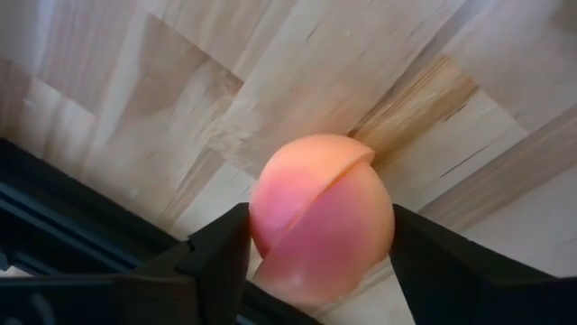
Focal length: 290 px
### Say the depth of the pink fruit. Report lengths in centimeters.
8.3 cm

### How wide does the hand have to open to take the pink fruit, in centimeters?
4.4 cm

